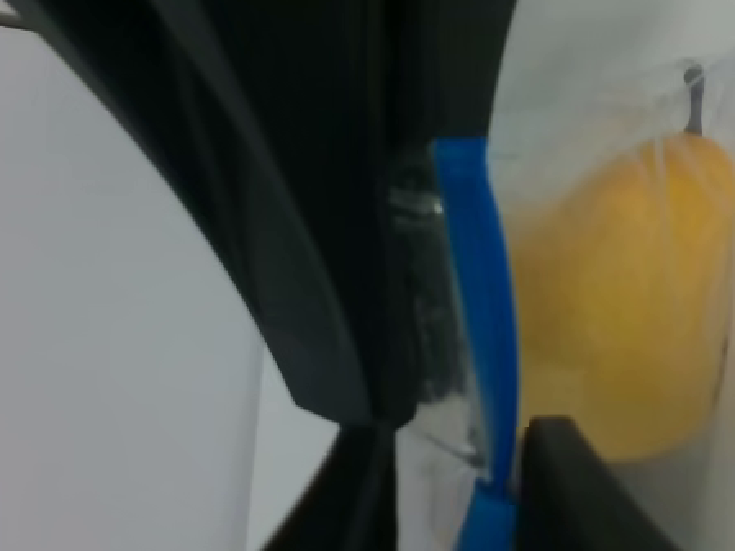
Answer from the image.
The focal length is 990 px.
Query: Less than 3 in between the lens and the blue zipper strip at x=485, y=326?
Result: No.
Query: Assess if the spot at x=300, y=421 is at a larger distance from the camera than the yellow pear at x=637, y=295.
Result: Yes.
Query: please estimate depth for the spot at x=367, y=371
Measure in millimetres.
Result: 121
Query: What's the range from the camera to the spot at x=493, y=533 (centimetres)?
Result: 11.6
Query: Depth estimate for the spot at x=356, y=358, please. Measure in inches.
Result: 4.7
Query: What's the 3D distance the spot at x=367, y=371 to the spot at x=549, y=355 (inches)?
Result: 5.5
